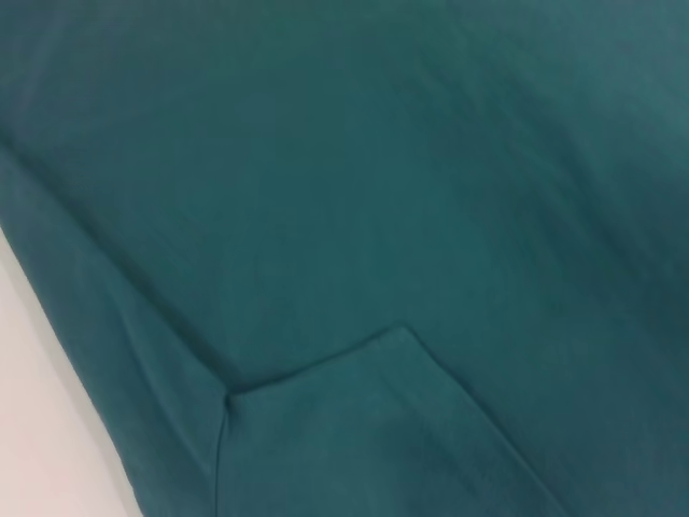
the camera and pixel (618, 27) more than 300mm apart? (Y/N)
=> Y.
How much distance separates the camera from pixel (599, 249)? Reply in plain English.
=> About 297mm.
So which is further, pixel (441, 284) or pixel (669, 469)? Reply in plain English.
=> That's pixel (441, 284).
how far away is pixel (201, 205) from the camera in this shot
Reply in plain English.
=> Roughly 323mm.
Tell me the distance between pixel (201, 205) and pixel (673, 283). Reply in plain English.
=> About 218mm.
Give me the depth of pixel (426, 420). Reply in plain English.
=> Roughly 259mm from the viewpoint.
